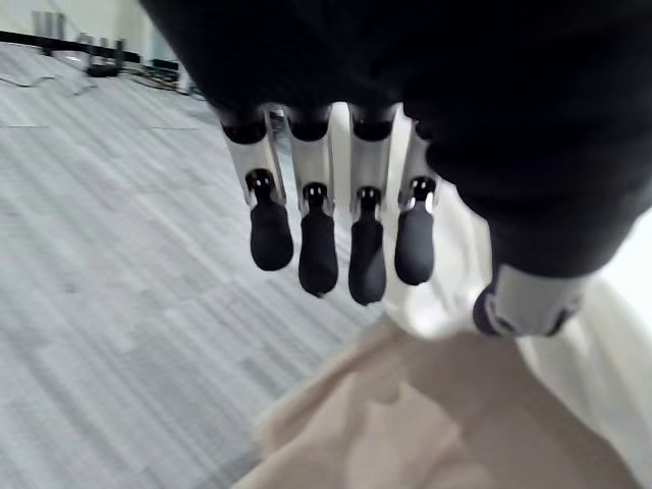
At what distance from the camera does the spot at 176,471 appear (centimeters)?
Approximately 53.1 centimeters
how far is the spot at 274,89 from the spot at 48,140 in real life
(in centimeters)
Approximately 142.2 centimeters
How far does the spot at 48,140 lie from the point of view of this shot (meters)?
Approximately 1.056 meters
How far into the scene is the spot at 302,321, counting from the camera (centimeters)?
Approximately 91.1 centimeters
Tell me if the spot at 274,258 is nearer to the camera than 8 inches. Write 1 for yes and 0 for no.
1
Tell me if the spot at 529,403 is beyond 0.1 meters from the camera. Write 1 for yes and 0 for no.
1
